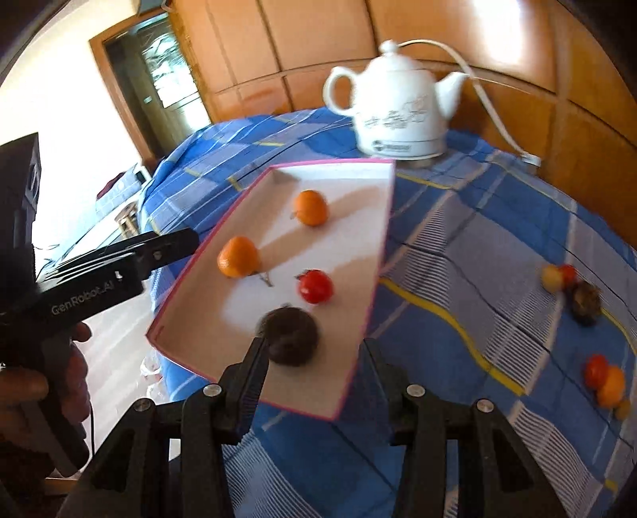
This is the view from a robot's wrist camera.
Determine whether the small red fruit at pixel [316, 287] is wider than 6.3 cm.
No

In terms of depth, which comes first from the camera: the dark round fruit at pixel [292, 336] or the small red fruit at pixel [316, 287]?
The dark round fruit

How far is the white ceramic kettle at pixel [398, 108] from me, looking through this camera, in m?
0.252 m

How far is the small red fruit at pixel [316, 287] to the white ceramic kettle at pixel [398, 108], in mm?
264 mm

